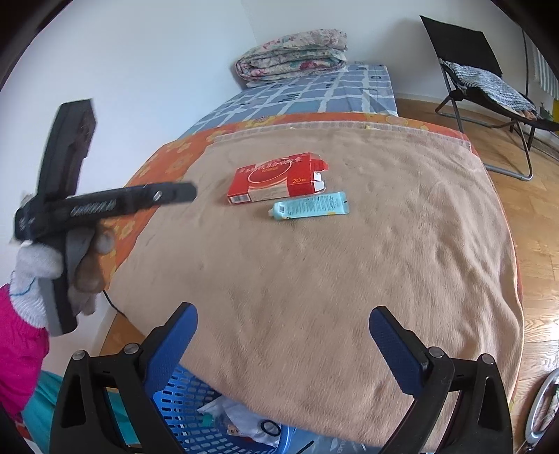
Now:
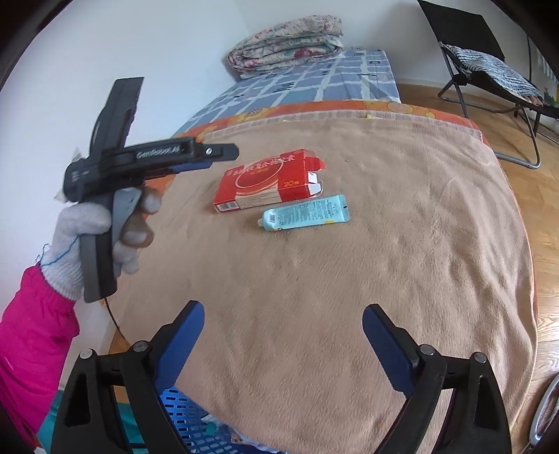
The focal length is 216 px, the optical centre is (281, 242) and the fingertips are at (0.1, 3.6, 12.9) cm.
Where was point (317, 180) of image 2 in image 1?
[321, 178]
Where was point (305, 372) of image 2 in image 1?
[310, 340]
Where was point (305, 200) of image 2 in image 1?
[311, 196]
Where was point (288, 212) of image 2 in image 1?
[295, 204]
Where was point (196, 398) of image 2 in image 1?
[202, 374]
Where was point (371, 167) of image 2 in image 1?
[368, 170]
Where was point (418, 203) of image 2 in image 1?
[409, 200]
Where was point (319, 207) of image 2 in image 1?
[322, 201]
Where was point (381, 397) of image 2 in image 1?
[381, 364]
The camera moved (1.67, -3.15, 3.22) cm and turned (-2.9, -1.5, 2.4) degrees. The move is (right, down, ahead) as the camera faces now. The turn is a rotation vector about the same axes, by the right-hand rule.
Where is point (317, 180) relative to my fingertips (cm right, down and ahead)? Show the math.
In image 1: (321, 178)
Lens distortion: small
Corrected for the turn = (321, 178) rotated by (2.9, 1.5, -2.4) degrees = (325, 164)
Disparity in y = 164 − 180 = -16 px
Pixels from centre = 164 − 242 = -78 px
Depth = (focal length × move down − pixels from centre × move ahead) / disparity = (216 × (-3.15) − (-78) × 3.22) / (-16) = (-680.4 − (-251.16)) / (-16) = -429.24 / (-16) = 26.8 cm
Right of the camera ≈ 4.6 cm
Down from the camera ≈ -8.0 cm
Offset = (right, down, depth) − fingertips = (4.6, -8.0, 26.8) − (0.1, 3.6, 12.9) = (4.5, -11.6, 13.9) cm
Would the fingertips close on that exact spot? no
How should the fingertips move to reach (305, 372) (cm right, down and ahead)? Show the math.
In image 1: (310, 340)
Lens distortion: too large to triangulate
Estimated depth ≈ 16.9 cm
Right of the camera ≈ 2.2 cm
Down from the camera ≈ 11.8 cm
Offset = (right, down, depth) − fingertips = (2.2, 11.8, 16.9) − (0.1, 3.6, 12.9) = (2.1, 8.2, 4.0) cm
Would the fingertips close on that exact spot? no
